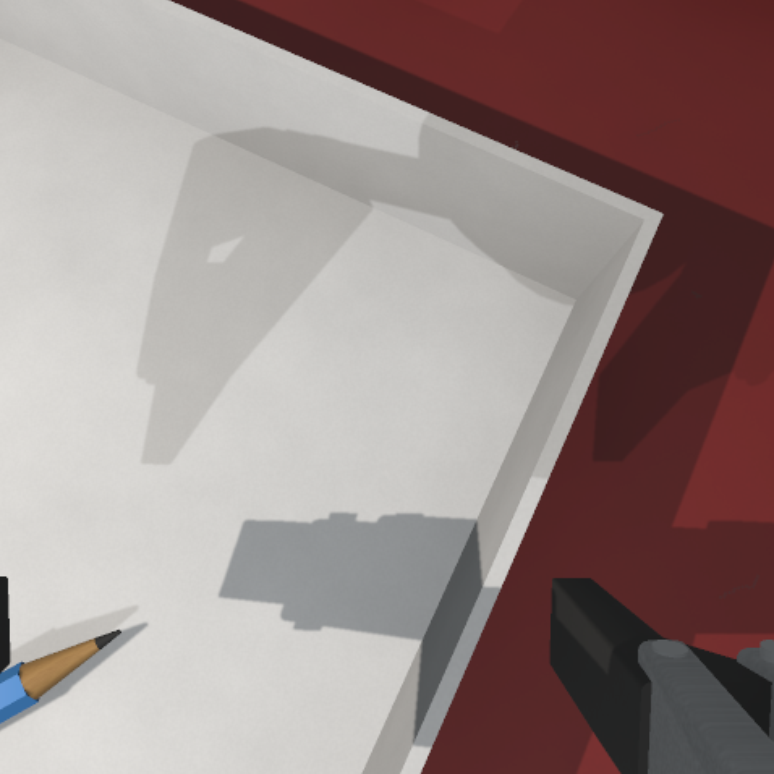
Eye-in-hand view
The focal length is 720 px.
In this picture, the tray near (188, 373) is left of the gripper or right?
Left.
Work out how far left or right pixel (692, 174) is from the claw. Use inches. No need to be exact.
Right by 5 in.
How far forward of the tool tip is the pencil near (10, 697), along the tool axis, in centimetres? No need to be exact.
3 cm.
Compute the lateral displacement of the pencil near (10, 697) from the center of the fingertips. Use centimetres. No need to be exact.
Left by 6 cm.
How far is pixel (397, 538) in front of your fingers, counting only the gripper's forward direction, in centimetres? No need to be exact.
5 cm.
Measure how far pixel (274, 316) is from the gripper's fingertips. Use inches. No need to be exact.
3 in.
